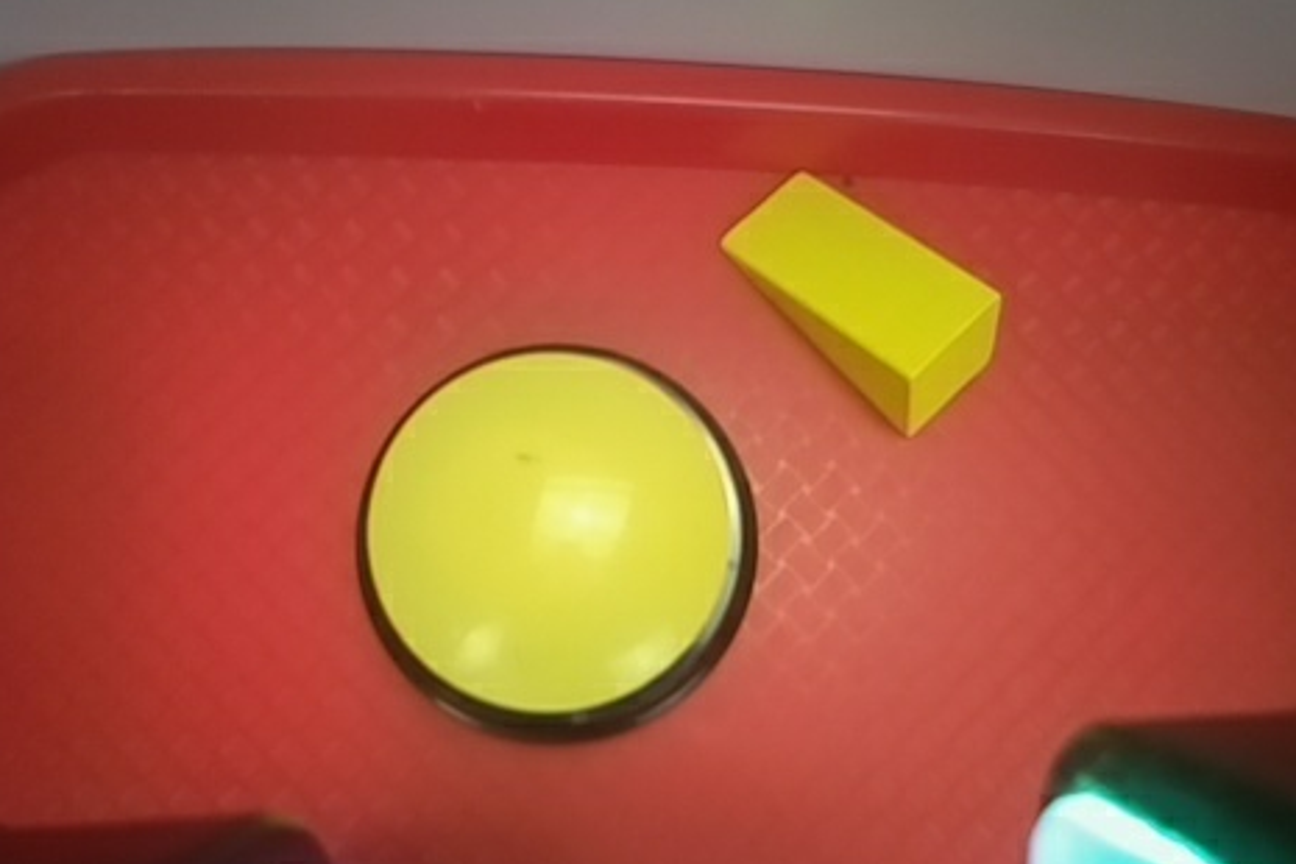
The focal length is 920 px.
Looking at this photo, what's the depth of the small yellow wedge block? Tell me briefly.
0.202 meters from the camera.
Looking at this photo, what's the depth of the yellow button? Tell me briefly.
0.176 meters from the camera.
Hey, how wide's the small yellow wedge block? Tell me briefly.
Probably around 0.033 meters.
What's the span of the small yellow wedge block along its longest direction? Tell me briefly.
close to 0.065 meters
